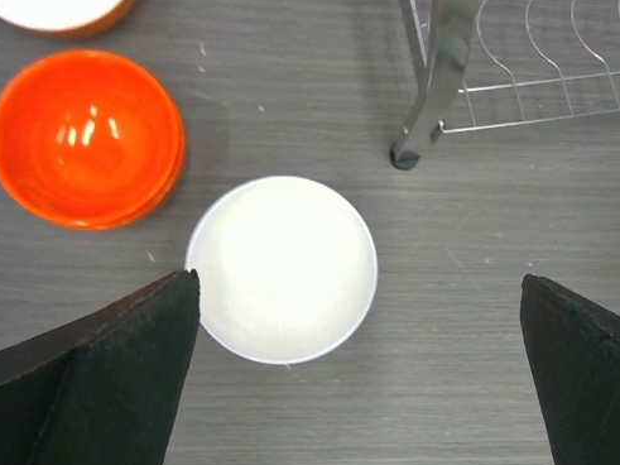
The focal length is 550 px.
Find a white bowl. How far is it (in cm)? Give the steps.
Pixel: (283, 260)
Opposite edges: (259, 180), (308, 359)
Size in pixels = √((308 − 259)² + (359 − 180)²) = 186 px
True size ≈ 11.6 cm
Depth = focal length × true size ÷ size in pixels = 550 × 11.6 ÷ 186 = 34.3 cm
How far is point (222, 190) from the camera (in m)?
0.41
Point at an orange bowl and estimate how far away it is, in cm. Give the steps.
Pixel: (86, 132)
Opposite edges: (86, 51), (86, 228)
Size in pixels = 228 − 51 = 177 px
True size ≈ 11.2 cm
Depth = focal length × true size ÷ size in pixels = 550 × 11.2 ÷ 177 = 34.8 cm
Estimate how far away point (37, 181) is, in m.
0.34
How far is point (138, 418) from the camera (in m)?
0.11
